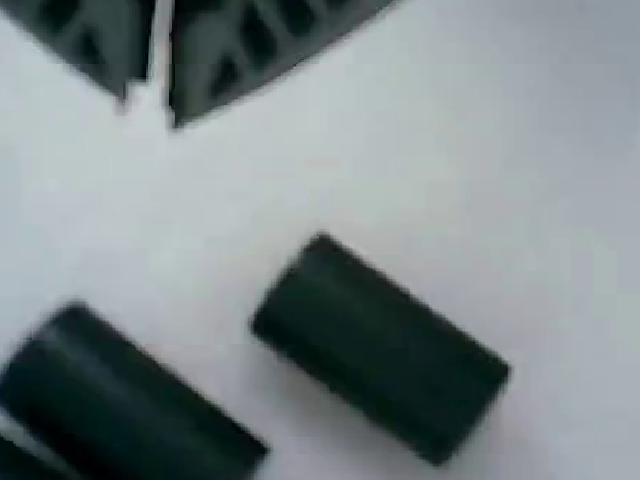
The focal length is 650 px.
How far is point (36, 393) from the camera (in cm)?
18.4
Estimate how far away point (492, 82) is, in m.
0.217
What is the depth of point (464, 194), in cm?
22.3
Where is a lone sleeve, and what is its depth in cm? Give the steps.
Location: (378, 347)
Edge pixels: (282, 276), (478, 420)
Apparent size = √((478 − 282)² + (420 − 276)²) = 243 px
True size ≈ 7.1 cm
Depth = focal length × true size ÷ apparent size = 650 × 7.1 ÷ 243 = 19.0 cm
